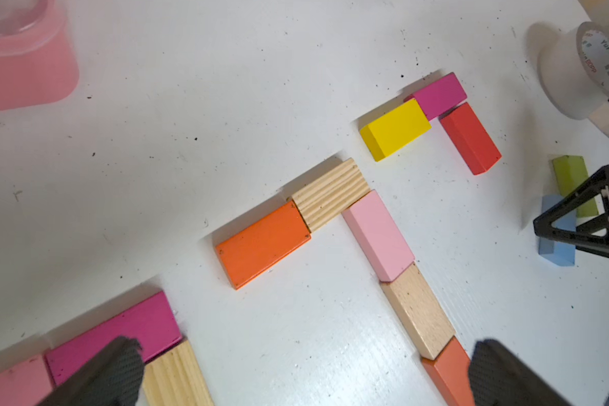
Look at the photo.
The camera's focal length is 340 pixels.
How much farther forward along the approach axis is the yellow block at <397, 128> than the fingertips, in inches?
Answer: About 8.2 inches along the axis.
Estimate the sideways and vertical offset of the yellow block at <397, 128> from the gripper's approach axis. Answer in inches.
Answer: Go 3.0 inches right and 0.8 inches down.
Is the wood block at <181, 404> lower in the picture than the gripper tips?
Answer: Yes.
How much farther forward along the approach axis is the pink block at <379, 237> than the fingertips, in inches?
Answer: About 5.6 inches along the axis.
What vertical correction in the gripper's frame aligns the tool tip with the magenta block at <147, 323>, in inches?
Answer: Move 2.9 inches down.
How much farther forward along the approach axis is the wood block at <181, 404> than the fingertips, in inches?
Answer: About 1.9 inches along the axis.
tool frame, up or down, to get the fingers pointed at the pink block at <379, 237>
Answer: The gripper should go down.
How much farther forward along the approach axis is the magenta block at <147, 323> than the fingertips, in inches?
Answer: About 2.8 inches along the axis.
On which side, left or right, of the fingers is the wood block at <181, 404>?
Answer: From what I can see, left.
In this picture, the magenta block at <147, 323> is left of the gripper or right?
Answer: Looks like left.
